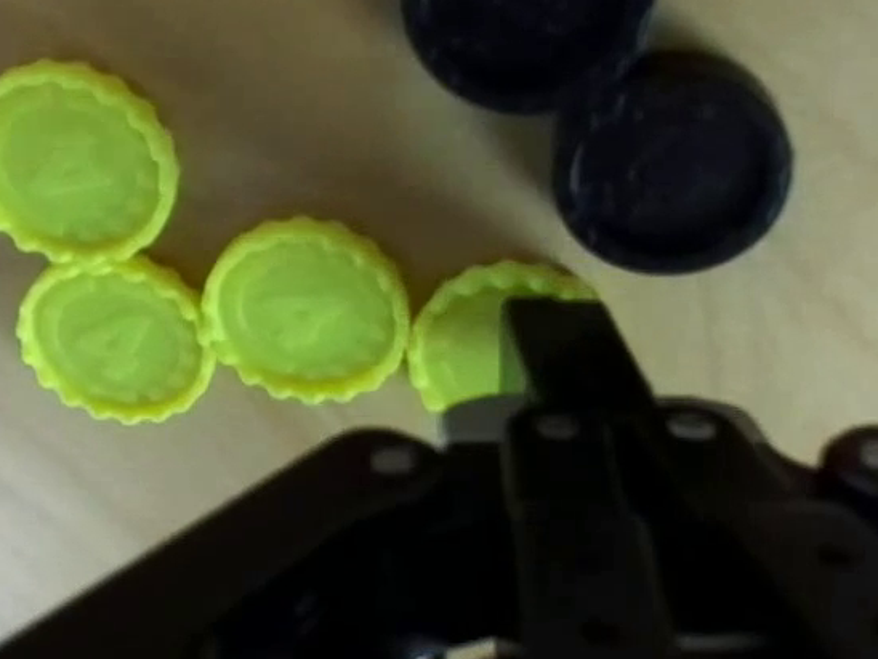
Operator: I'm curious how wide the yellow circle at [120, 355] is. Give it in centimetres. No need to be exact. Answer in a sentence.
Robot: The yellow circle at [120, 355] is roughly 3 centimetres across.
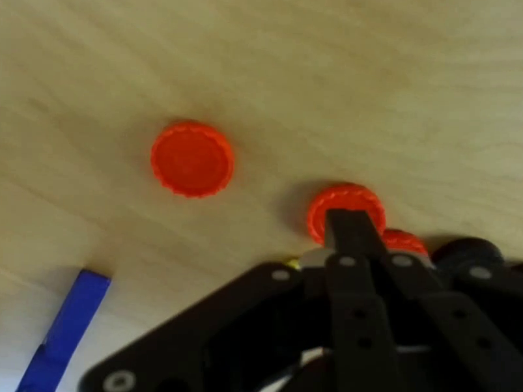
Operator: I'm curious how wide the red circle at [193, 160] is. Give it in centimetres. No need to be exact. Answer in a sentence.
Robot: The red circle at [193, 160] is roughly 3 centimetres across.
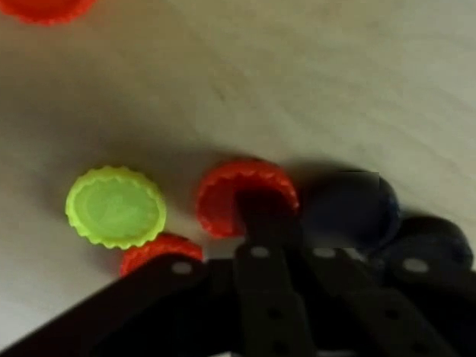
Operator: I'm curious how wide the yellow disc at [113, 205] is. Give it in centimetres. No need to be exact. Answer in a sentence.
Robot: The yellow disc at [113, 205] is roughly 3 centimetres across.
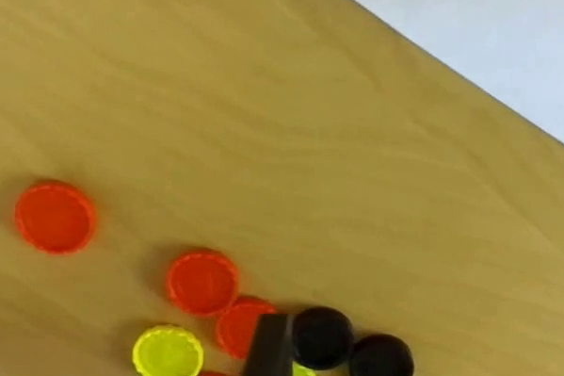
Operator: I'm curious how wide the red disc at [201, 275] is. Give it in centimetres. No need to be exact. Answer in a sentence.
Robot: The red disc at [201, 275] is roughly 3 centimetres across.
